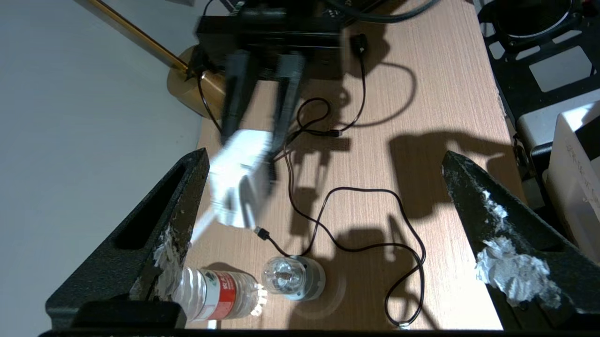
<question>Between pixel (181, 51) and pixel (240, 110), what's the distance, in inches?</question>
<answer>22.7 inches</answer>
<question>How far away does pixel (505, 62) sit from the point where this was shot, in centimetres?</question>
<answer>48.0 centimetres</answer>
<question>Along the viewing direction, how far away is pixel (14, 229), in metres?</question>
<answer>0.406 metres</answer>
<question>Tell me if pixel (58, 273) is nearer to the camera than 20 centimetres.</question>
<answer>no</answer>
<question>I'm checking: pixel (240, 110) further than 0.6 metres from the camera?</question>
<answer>no</answer>
